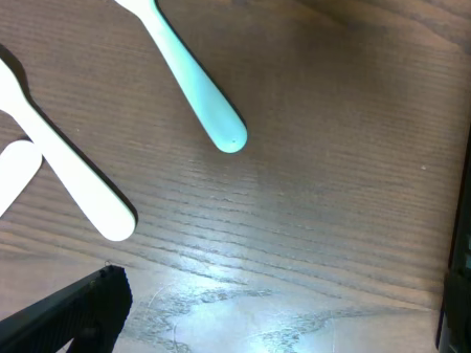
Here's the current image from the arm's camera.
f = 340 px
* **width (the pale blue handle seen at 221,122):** 0.018 meters
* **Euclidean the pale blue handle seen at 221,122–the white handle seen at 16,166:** 0.130 meters
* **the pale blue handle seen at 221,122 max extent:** 0.101 meters
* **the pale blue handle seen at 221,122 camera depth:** 0.217 meters
